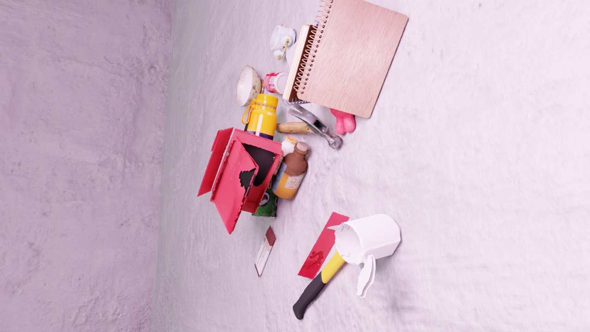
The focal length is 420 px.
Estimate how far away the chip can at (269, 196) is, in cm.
122.7
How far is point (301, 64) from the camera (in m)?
0.929
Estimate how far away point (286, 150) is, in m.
1.126
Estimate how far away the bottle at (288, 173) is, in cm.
109.7
